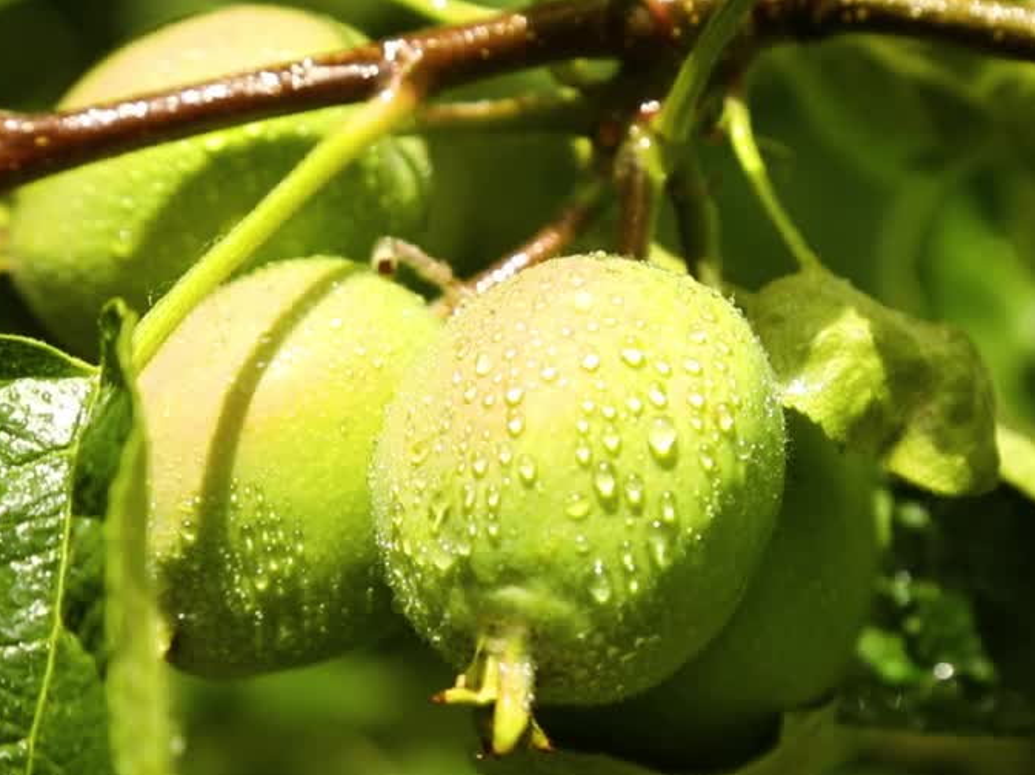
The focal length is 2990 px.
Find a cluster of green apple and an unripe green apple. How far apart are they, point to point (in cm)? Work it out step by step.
Cluster of green apple: at (457, 445), depth ~ 23.9 cm
Unripe green apple: at (577, 480), depth ~ 23.6 cm
Gap across the image ~ 1.0 cm
Depth gap = 23.9 - 23.6 = 0.3 cm
Distance = sqrt(gap across the image**2 + depth gap**2) = sqrt(1.0**2 + 0.3**2) = 1.0 cm
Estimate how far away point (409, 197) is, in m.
0.286
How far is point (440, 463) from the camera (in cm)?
24.0
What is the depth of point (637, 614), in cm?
23.8
